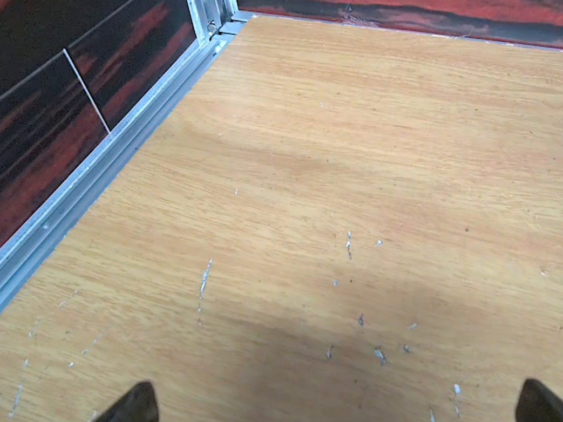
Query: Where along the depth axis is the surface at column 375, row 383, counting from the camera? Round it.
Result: 7in
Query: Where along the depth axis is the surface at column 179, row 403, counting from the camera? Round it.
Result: 7in
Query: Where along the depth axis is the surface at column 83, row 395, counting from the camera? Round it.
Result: 7in
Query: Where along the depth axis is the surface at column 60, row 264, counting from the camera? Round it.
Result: 10in
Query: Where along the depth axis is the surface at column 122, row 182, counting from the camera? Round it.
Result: 11in
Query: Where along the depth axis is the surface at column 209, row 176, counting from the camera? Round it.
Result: 11in
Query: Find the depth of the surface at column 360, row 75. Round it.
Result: 13in
